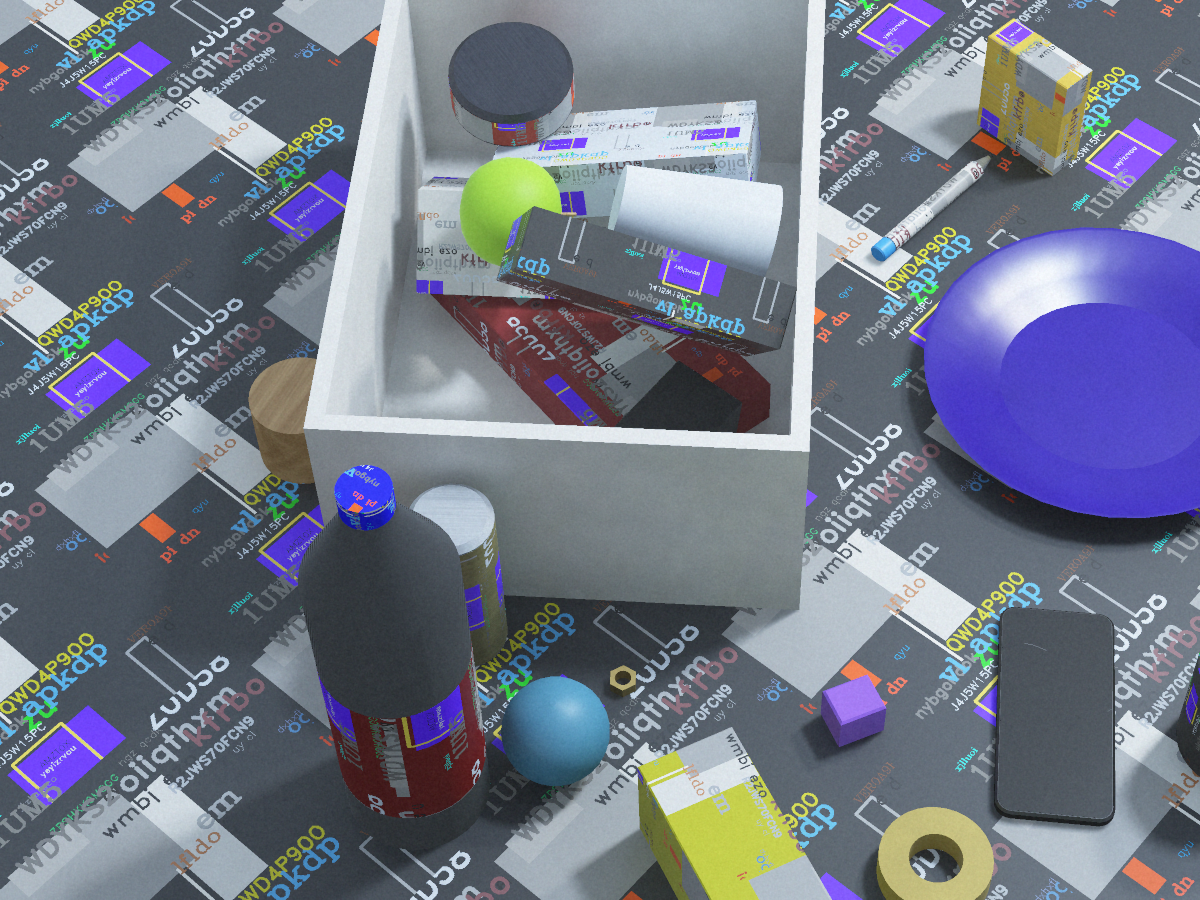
Input: Tell me how far into the scene the nut located at (623,674) sits, measured from the camera. (in m) Just the number.
Output: 1.53
Input: Judging from the image, how far is the nut located at (623,674) from the marker located at (929,209)? (in m) Just the number.
Output: 0.44
Input: From the camera, how far is the marker located at (929,209)? (in m) Just the number.
Output: 1.75
Input: Work out how far the can located at (511,84) is from the camera's viewpoint. (in m) Just the number.
Output: 1.64
Input: How far into the scene is point (217,689), counting from the camera? (in m) Just the number.
Output: 1.54
Input: The phone located at (1055,717) nearer to the lens than point (229,158)?
Output: yep
